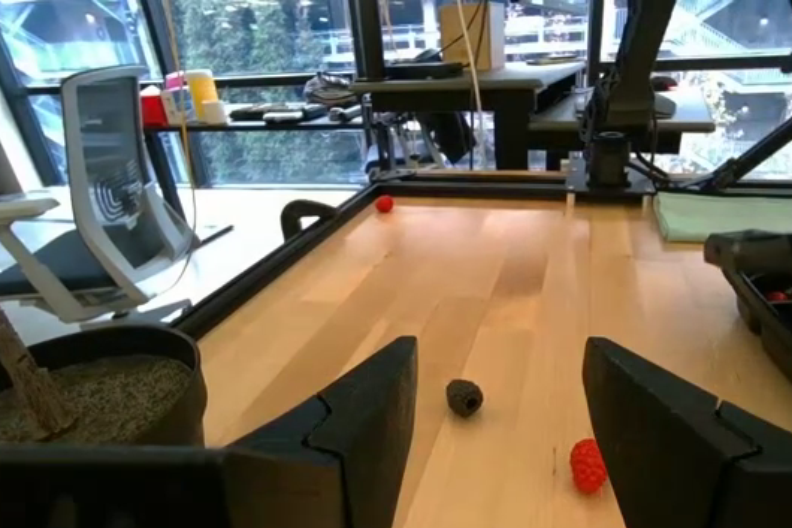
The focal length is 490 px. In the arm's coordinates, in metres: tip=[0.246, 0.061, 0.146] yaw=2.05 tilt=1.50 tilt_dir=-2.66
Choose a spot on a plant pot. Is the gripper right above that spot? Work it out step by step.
Plant pot: pixel (91, 392)
Where the gripper would land: below the picture
Offset right in the picture: about -0.201 m
Offset up in the picture: about 0.104 m
Picture right, in the arm's axes = (cos(yaw), sin(yaw)) = (cos(2.05), sin(2.05)) = (-0.461, 0.887)
Picture up, in the arm's axes = (-sin(yaw), cos(yaw)) = (-0.887, -0.461)
Move = offset right * picture right + offset up * picture up = -0.201 * (-0.461, 0.887) + 0.104 * (-0.887, -0.461) = (0.000, -0.226) m
Goal = tip + move = (0.246, 0.061) + (0.000, -0.226) = (0.246, -0.165) m
Length of the move = sqrt(0.000^2 + (-0.226)^2) = 0.226 m
Lined up (within 0.02 m)? 0.226 >= 0.02, so no
